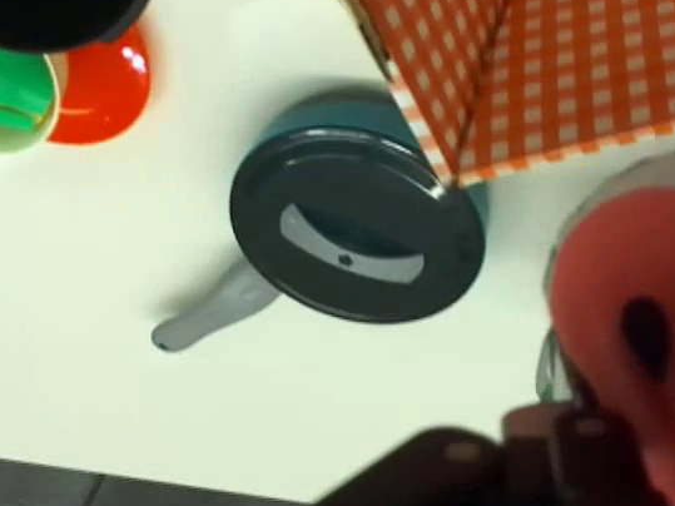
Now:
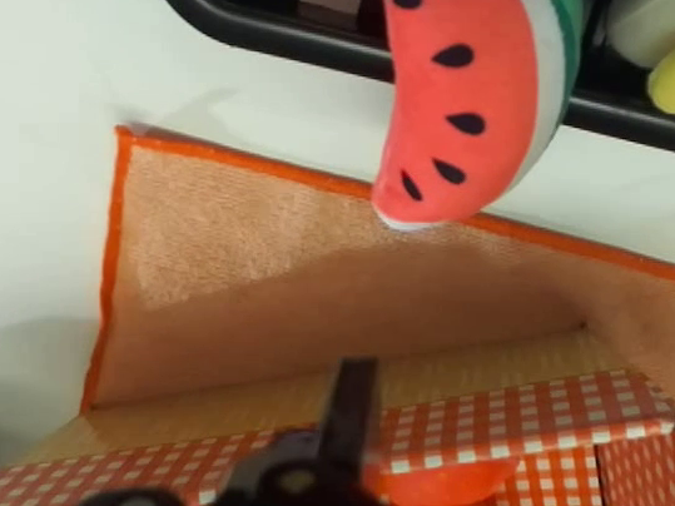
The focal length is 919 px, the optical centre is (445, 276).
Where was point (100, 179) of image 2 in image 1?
out of view
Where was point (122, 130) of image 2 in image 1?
out of view
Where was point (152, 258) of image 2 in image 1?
out of view
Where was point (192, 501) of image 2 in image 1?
on the gripper
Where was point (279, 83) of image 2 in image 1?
out of view
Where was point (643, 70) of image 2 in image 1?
out of view
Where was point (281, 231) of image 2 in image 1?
out of view
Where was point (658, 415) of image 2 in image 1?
out of view
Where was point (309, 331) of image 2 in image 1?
out of view
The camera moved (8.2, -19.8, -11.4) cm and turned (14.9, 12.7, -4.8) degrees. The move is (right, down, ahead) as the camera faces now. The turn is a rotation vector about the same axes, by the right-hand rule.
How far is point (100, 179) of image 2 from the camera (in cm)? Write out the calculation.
In image 1: out of view, so can't triangulate
Estimated depth ≈ 35.3 cm
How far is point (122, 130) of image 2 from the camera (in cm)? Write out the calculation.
In image 1: out of view, so can't triangulate
Estimated depth ≈ 33.5 cm
